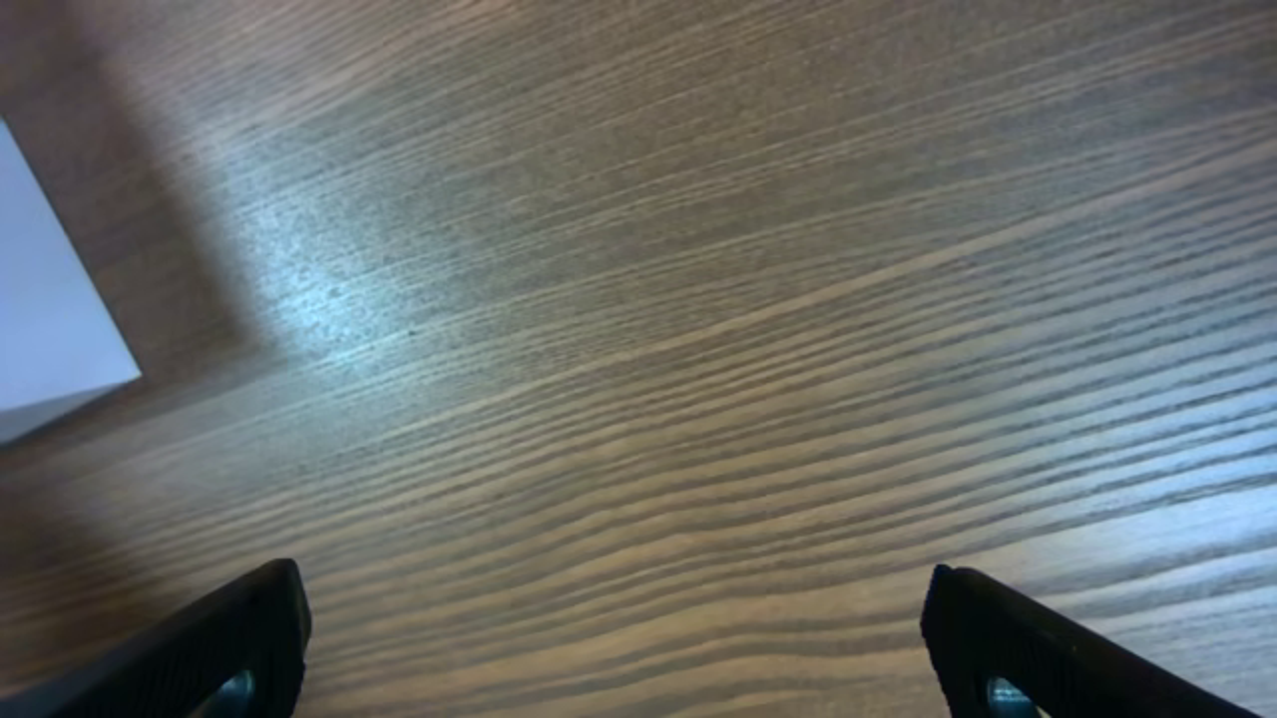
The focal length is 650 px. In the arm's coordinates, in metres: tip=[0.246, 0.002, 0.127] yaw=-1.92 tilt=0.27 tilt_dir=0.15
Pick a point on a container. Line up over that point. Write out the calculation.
Container: at (48, 318)
Spot straight below the gripper: (687, 380)
Gap right in the image: about -0.238 m
Gap up in the image: about 0.021 m
Image right, in the arm's axes = (cos(yaw), sin(yaw)) = (cos(-1.92), sin(-1.92)) = (-0.342, -0.940)
Image up, in the arm's axes = (-sin(yaw), cos(yaw)) = (0.940, -0.342)
Move = gap right * image right + gap up * image up = -0.238 * (-0.342, -0.940) + 0.021 * (0.940, -0.342) = (0.101, 0.217) m
Goal = tip + move = (0.246, 0.002) + (0.101, 0.217) = (0.347, 0.219) m
Distance to move = sqrt(0.101^2 + 0.217^2) = 0.239 m
Lined up to begin with (within 0.02 m)? 0.239 >= 0.02, so no
